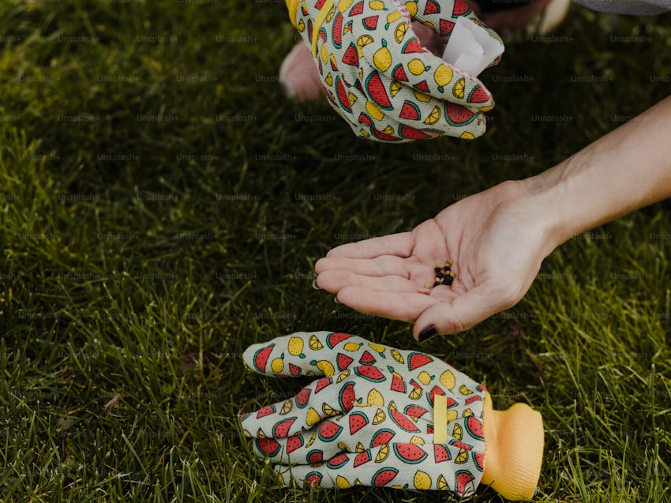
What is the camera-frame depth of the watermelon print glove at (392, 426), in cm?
112.4
